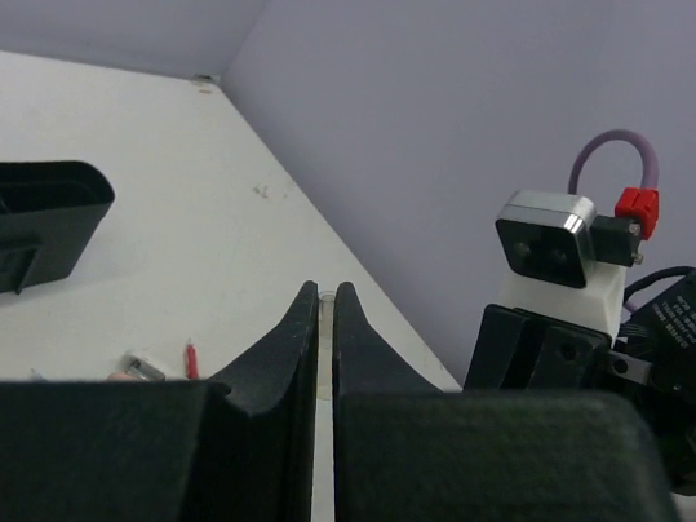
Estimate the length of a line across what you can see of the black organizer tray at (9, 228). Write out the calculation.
Actual size ≈ 9.9 cm
Edge pixels: (21, 163), (24, 287)
Size in pixels = √((24 - 21)² + (287 - 163)²) = 124 px
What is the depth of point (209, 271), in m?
0.566
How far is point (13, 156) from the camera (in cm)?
50.1
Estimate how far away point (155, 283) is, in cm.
50.6
